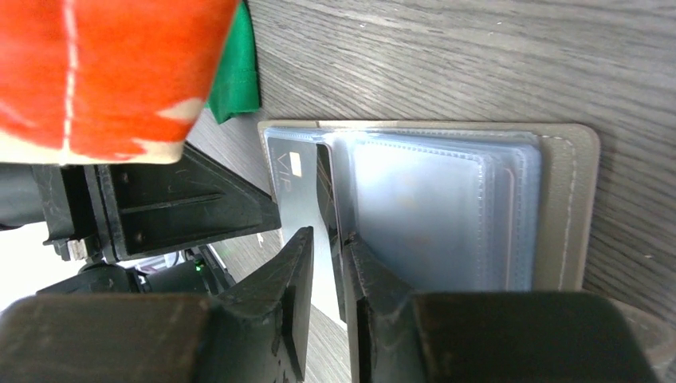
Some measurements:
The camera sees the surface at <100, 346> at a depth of 31 millimetres.
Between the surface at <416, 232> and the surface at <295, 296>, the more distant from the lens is the surface at <416, 232>.
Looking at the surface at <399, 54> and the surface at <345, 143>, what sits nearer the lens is the surface at <399, 54>.
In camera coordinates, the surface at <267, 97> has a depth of 187 millimetres.
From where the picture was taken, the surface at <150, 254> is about 166 millimetres away.
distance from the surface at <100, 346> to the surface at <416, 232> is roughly 100 millimetres
